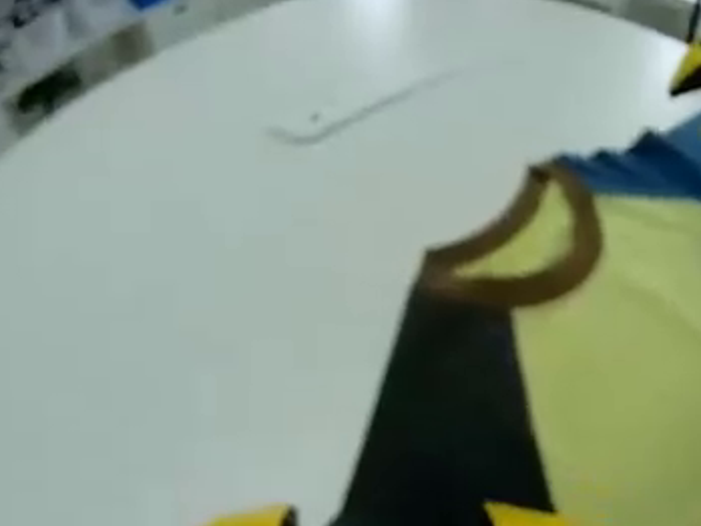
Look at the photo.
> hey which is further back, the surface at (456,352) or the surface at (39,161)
the surface at (39,161)
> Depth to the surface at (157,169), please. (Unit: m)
0.352 metres
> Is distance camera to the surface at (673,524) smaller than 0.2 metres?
yes
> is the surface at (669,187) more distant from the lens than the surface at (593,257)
yes
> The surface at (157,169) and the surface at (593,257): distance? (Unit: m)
0.347 metres
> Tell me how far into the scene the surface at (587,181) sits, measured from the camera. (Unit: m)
0.256 metres
